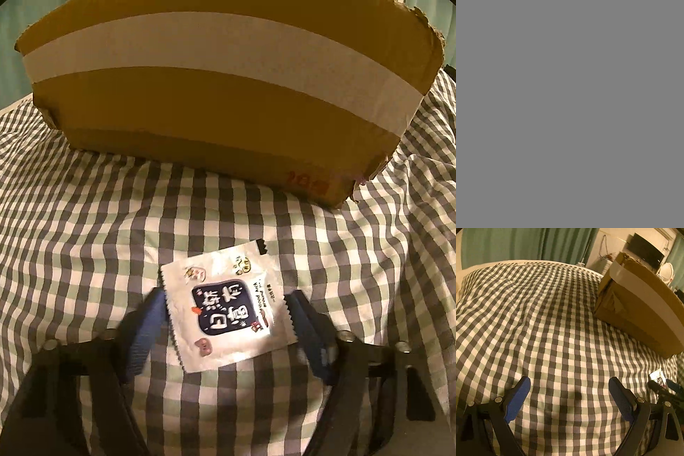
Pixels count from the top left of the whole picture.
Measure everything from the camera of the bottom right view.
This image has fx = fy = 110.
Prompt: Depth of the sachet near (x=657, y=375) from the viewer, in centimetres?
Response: ~17.9 centimetres

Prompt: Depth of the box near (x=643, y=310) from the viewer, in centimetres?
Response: ~15.2 centimetres

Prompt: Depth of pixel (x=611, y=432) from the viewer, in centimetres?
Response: ~10.5 centimetres

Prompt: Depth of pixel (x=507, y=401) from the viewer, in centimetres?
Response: ~6.3 centimetres

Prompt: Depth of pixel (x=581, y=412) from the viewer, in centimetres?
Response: ~11.8 centimetres

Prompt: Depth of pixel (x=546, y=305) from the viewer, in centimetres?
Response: ~21.9 centimetres

